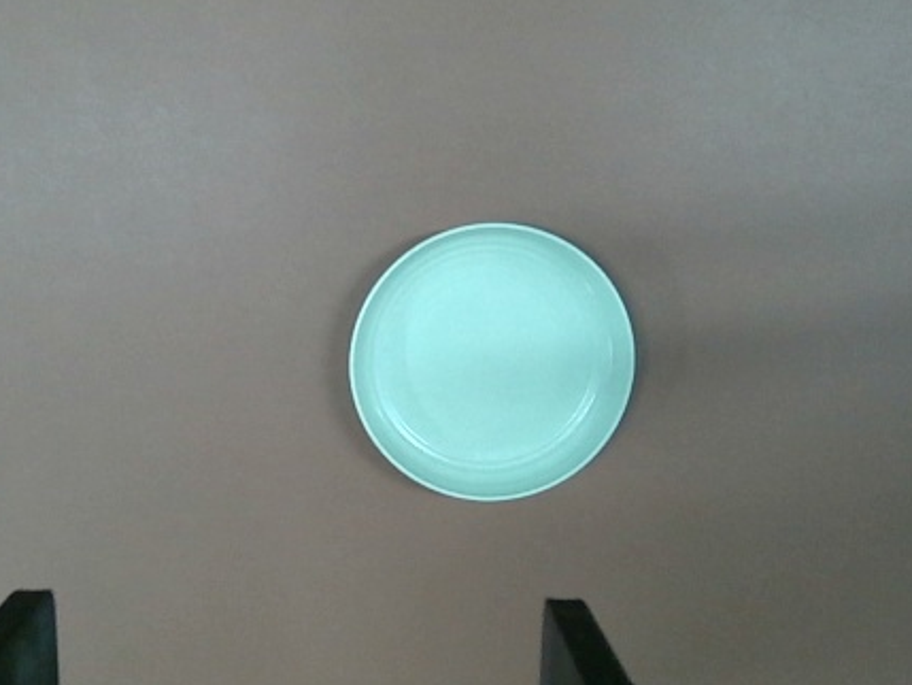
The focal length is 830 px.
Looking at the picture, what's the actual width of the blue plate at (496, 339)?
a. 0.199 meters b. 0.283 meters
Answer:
a
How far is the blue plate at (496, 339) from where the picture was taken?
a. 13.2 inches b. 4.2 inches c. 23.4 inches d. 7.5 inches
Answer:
c
